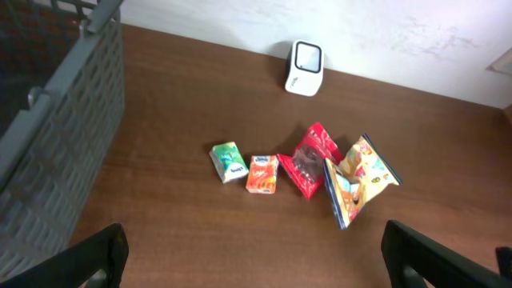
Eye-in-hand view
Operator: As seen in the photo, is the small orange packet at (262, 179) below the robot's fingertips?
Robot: No.
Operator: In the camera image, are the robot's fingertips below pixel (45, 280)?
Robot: No.
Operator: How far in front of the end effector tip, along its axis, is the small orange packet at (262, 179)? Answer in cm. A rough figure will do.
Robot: Approximately 35 cm.
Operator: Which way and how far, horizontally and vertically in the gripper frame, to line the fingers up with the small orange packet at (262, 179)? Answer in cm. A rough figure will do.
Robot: Right: 1 cm / down: 21 cm.
